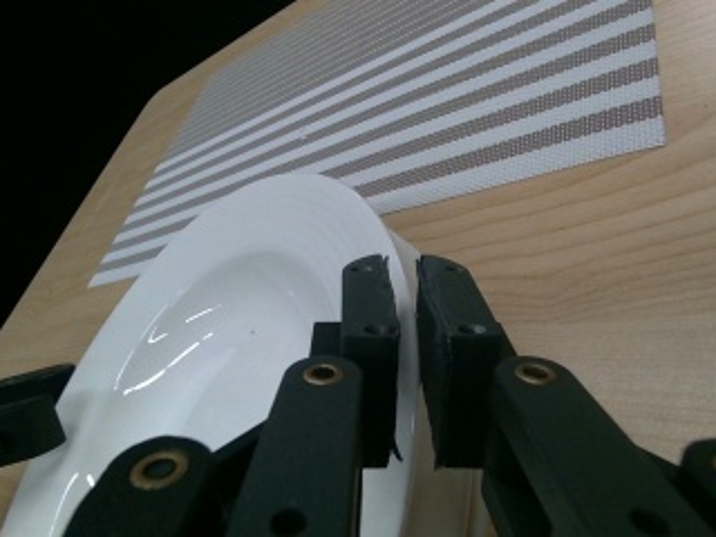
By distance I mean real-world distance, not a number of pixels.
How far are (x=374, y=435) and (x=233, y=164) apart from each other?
34.8cm

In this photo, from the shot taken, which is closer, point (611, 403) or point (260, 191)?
point (611, 403)

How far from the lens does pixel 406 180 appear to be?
0.247m

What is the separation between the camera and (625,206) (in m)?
0.167

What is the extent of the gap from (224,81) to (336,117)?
0.265 m

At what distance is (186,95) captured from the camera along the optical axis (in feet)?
1.964

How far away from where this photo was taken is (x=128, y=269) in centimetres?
40.9

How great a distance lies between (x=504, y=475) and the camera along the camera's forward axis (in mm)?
70

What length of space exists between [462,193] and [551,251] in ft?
0.185

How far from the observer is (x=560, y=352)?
0.154m

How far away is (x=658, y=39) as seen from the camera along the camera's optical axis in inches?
7.77

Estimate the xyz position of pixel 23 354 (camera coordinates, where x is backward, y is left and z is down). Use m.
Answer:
(-0.454, 0.313, 0.080)

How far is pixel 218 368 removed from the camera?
21.3 centimetres

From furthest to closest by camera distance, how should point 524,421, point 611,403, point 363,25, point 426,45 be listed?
point 363,25
point 426,45
point 611,403
point 524,421

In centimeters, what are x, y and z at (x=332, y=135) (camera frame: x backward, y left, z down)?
(-32.0, 1.7, -8.8)

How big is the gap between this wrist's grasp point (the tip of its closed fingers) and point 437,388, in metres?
0.035

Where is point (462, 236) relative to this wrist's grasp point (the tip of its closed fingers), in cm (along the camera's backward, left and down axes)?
(-9.3, -3.4, -2.0)

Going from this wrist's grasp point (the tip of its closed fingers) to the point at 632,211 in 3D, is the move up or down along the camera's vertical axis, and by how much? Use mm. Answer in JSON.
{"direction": "up", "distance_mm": 26}

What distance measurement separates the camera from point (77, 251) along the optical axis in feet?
1.711

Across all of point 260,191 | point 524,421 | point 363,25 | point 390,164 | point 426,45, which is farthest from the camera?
point 363,25

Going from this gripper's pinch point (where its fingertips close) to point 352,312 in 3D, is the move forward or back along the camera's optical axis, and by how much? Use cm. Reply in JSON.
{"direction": "back", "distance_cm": 3.0}

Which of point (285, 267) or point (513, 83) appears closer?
point (285, 267)

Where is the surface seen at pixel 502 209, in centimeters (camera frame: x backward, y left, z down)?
(-20.0, -5.9, -2.5)

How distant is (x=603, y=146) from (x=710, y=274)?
6.7cm

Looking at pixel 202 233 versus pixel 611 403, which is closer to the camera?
pixel 611 403

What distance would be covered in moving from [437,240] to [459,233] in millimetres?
11
